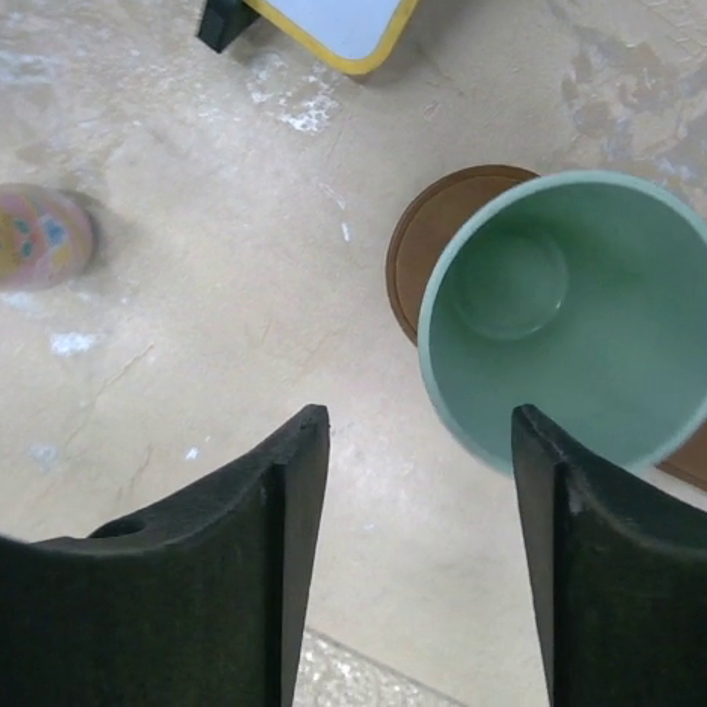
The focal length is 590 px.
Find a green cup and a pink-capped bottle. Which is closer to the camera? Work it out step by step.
Green cup: pixel (581, 300), depth ≈ 25.9 cm
Pink-capped bottle: pixel (3, 235), depth ≈ 23.2 cm
Compare the depths: 23.2 < 25.9
Closer: pink-capped bottle
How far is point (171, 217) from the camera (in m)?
0.30
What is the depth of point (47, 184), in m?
0.30
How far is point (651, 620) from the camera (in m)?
0.06
